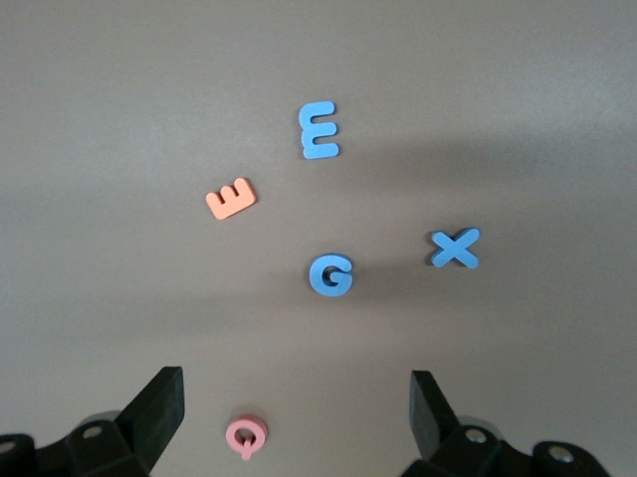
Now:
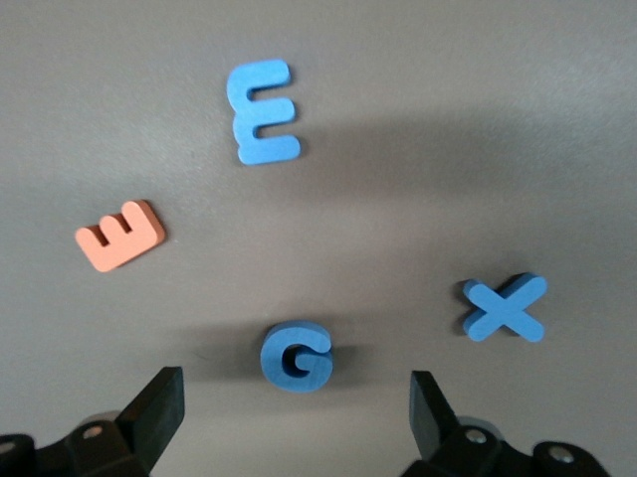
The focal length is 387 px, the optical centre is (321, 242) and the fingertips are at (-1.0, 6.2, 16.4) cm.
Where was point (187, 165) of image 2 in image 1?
[272, 158]
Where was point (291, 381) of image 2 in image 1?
[326, 289]
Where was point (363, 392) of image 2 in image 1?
[370, 297]
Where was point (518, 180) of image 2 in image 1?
[464, 172]
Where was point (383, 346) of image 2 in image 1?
[383, 268]
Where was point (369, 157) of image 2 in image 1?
[378, 156]
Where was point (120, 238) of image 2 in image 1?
[232, 199]
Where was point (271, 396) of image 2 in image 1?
[315, 298]
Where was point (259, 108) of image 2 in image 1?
[316, 127]
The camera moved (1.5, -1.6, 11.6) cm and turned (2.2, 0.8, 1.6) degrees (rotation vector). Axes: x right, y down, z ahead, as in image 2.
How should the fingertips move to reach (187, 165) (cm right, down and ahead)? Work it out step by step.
In image 1: (272, 158)
Lens distortion: small
Without the rotation = (272, 158) rotated by (-2.2, -0.8, -1.6) degrees = (265, 175)
Parallax in x = 265 - 187 = 78 px
Pixels from centre = 265 - 321 = -56 px
Depth = (focal length * move right - pixels from centre * move ahead) / parallax = (387 * 1.5 - (-56) * 11.6) / 78 = (580.5 - (-649.6)) / 78 = 1230.1 / 78 = 15.8 cm
Right of the camera = (x - centre x) * depth / focal length = (187 - 321) * 15.8 / 387 = -5.5 cm
Down from the camera = (y - centre y) * depth / focal length = (165 - 242) * 15.8 / 387 = -3.1 cm
From the fingertips = (right, down, depth) - fingertips = (-5.5, -3.1, 15.8) - (-1.0, 6.2, 16.4) = (-4.5, -9.3, -0.6) cm
Would the fingertips close on that exact spot? no
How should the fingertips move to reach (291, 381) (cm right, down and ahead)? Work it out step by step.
In image 1: (326, 289)
Lens distortion: small
Without the rotation = (326, 289) rotated by (-2.2, -0.8, -1.6) degrees = (322, 304)
Parallax in y = 304 - 381 = -77 px
Pixels from centre = 304 - 242 = 62 px
Depth = (focal length * move down - pixels from centre * move ahead) / parallax = (387 * (-1.6) - 62 * 11.6) / (-77) = (-619.2 - 719.2) / (-77) = -1338.4 / (-77) = 17.4 cm
Right of the camera = (x - centre x) * depth / focal length = (291 - 321) * 17.4 / 387 = -1.3 cm
Down from the camera = (y - centre y) * depth / focal length = (381 - 242) * 17.4 / 387 = 6.2 cm
From the fingertips = (right, down, depth) - fingertips = (-1.3, 6.2, 17.4) - (-1.0, 6.2, 16.4) = (-0.3, 0.0, 1.0) cm
Would the fingertips close on that exact spot? maybe
